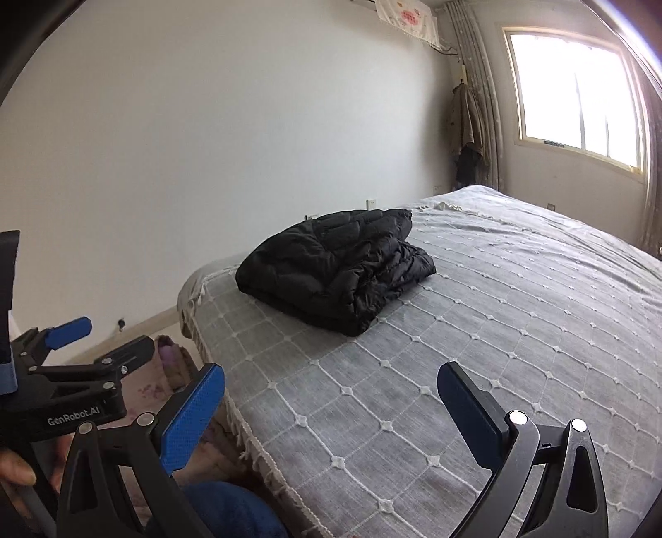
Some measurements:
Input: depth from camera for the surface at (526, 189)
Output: 67.9 inches
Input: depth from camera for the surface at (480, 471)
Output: 6.1 inches
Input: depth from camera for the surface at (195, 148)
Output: 34.3 inches
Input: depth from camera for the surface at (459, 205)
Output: 36.6 inches
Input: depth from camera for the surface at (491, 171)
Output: 71.3 inches
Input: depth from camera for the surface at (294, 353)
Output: 13.4 inches
